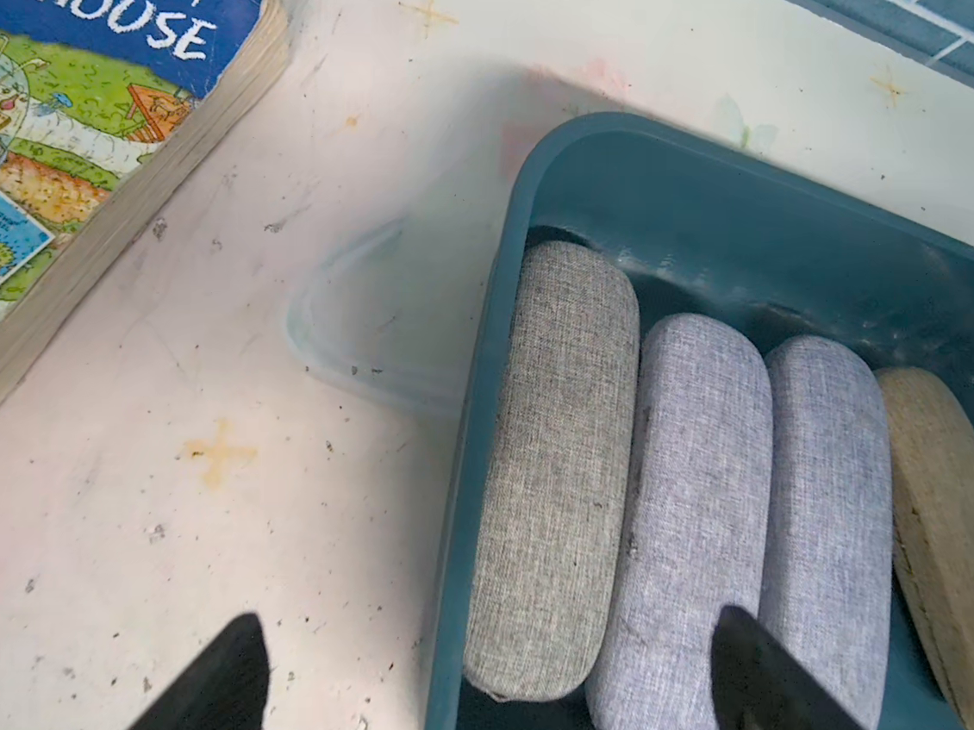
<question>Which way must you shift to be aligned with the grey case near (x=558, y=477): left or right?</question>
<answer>Easy: right.</answer>
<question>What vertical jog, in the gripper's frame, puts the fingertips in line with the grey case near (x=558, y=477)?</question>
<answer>The gripper should go 6.3 centimetres down.</answer>
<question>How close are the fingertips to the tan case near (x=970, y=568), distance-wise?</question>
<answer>Estimated at 26.8 centimetres.</answer>
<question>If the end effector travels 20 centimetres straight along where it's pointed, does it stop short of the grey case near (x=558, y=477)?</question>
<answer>no</answer>
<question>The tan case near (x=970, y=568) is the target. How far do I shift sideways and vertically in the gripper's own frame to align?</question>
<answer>You'd move 20.8 centimetres right and 12.7 centimetres down.</answer>
